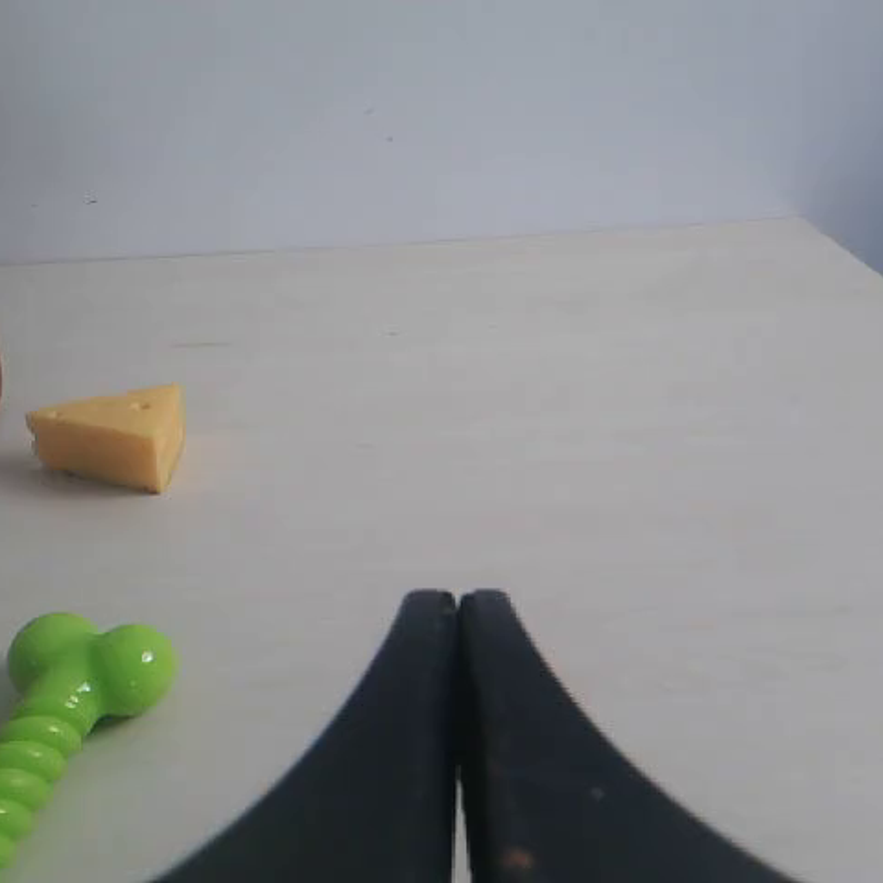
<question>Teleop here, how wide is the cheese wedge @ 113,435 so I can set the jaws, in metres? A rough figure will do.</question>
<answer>0.04 metres</answer>
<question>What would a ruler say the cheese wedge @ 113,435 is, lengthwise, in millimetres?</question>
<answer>70 millimetres</answer>
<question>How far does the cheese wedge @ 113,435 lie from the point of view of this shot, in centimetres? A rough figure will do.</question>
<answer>42 centimetres</answer>
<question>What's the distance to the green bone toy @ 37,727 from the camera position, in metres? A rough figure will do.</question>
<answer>0.29 metres</answer>
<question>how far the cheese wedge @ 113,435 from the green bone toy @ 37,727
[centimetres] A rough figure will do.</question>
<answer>16 centimetres</answer>
